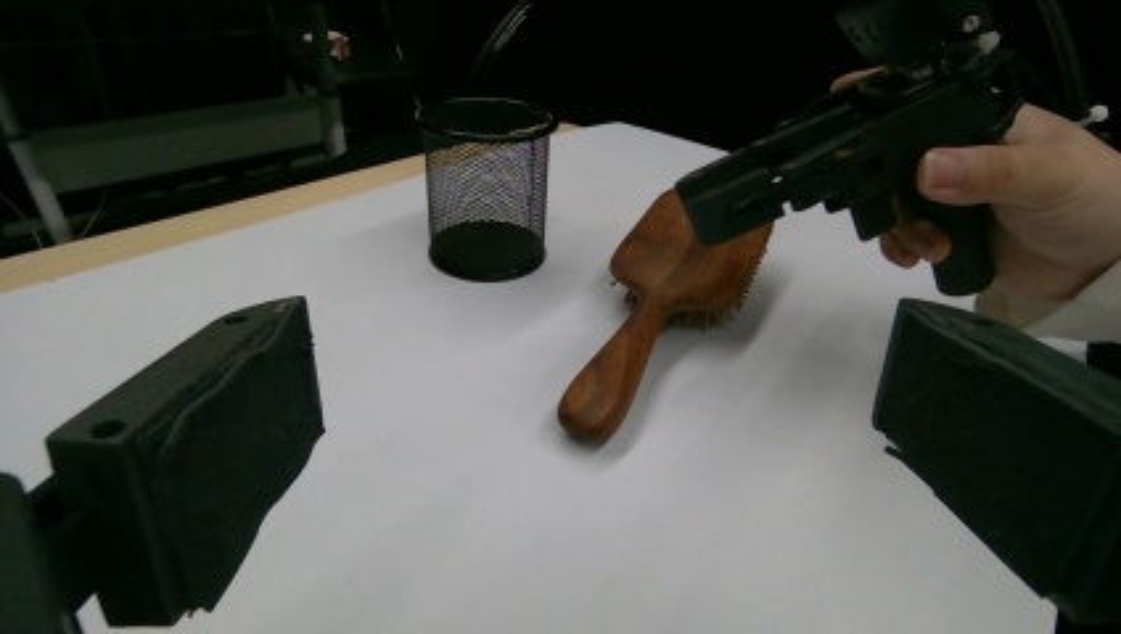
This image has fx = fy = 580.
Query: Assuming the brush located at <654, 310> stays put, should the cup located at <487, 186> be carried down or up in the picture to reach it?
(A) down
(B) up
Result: A
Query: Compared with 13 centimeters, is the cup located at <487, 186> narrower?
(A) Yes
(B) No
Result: A
